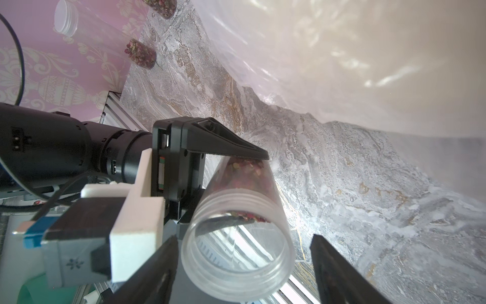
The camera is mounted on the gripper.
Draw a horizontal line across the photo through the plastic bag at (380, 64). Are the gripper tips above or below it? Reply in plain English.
In the photo, the gripper tips are below the plastic bag at (380, 64).
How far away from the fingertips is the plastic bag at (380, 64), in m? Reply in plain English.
0.095 m in a straight line.
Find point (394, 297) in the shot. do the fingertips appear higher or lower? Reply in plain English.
The fingertips are higher in the shot.
